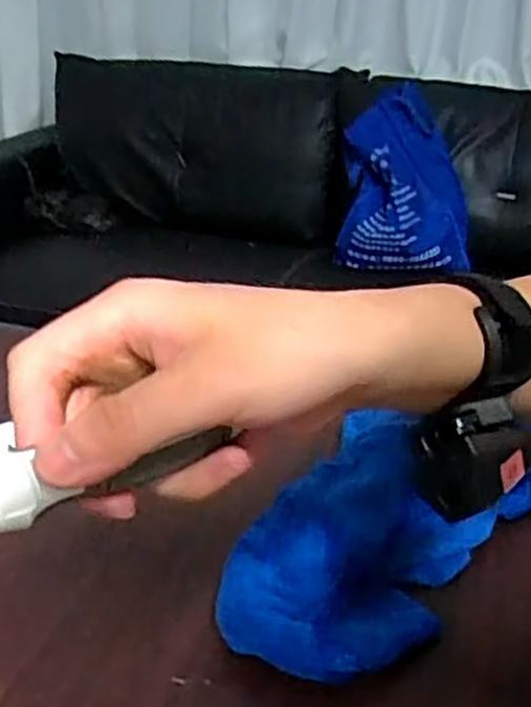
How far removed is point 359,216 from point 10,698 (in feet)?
4.592

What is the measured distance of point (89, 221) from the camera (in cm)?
197.8

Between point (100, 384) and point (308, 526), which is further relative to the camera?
point (308, 526)

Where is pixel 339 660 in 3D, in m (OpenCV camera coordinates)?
(0.038, 0.155, 0.383)

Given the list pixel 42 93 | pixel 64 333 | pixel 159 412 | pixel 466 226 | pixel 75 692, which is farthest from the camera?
pixel 42 93

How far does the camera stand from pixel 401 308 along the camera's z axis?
0.275m

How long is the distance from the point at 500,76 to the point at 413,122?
0.358m

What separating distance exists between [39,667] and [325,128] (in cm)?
172.4

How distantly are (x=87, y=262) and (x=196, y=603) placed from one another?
172.2cm

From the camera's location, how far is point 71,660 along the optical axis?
406 mm

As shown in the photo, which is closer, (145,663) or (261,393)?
(261,393)

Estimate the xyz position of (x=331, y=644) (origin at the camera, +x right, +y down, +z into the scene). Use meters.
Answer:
(0.034, 0.149, 0.388)

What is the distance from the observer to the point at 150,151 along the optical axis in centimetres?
202.7

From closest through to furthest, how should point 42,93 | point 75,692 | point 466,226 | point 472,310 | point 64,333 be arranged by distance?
point 64,333, point 472,310, point 75,692, point 466,226, point 42,93

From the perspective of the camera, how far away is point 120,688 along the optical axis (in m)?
0.393

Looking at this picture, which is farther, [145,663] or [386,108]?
[386,108]

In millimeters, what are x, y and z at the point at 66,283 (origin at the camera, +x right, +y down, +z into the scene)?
(-534, -189, 2079)

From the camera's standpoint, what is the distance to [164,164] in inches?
81.60

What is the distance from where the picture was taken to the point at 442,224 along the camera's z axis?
5.352 feet

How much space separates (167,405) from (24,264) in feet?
6.310

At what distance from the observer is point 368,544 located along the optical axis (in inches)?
17.00

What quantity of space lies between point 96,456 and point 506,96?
1876 mm

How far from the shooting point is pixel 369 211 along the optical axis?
5.451ft
